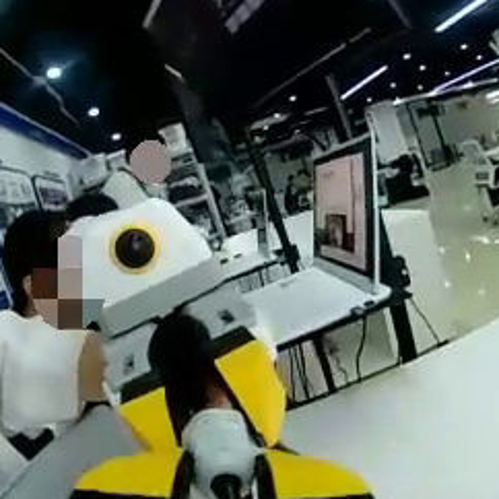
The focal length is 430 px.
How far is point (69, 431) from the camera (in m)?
0.330
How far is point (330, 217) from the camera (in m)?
0.821
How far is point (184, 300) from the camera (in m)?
0.245
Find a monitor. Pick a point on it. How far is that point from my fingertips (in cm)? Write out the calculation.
Where the fingertips would meet: at (241, 457), depth ≈ 12.5 cm
Monitor: at (343, 170), depth ≈ 73.9 cm
Forward = object depth − fingertip depth = 73.9 − 12.5 = 61.4 cm
Right of the fingertips ≈ 19.9 cm
Down from the fingertips ≈ -22.0 cm
Distance = √(forward² + right² + down²) = √(61.4² + 19.9² + (-22.0)²) = 68.2 cm
